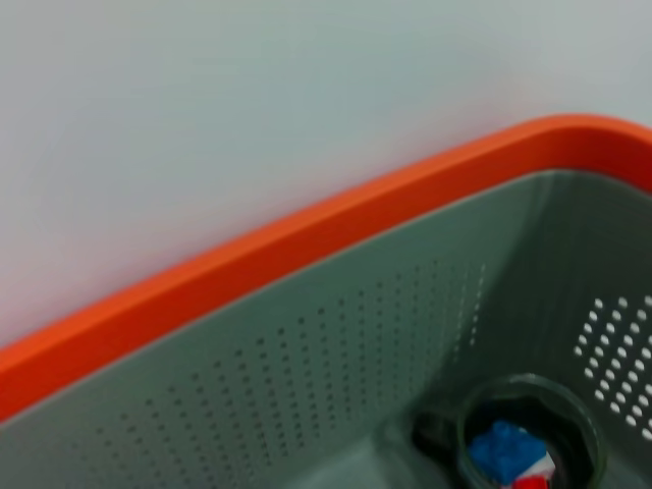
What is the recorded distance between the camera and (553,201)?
28.8 centimetres

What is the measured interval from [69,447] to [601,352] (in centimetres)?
25.6

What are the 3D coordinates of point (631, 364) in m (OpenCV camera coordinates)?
(0.156, 0.058, 0.313)

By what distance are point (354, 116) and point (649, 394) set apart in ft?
0.680

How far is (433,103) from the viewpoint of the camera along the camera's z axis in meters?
0.264

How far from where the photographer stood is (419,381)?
352 millimetres

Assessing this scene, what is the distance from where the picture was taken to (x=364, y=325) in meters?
0.292

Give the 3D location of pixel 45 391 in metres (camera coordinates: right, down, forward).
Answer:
(-0.094, 0.049, 0.215)

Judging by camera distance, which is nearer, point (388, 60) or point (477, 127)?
point (388, 60)

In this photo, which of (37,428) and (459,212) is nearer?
(37,428)

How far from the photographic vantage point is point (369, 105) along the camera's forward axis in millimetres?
246

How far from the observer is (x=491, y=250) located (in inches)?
11.85

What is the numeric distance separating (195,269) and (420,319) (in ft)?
0.437

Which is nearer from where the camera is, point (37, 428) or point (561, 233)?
point (37, 428)

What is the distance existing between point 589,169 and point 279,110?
0.143 meters

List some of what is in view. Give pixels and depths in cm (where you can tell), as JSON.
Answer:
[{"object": "orange band", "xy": [307, 239]}, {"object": "blue block", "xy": [506, 444], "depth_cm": 34.1}]

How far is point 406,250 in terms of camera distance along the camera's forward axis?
10.75 inches

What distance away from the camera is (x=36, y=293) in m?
0.218
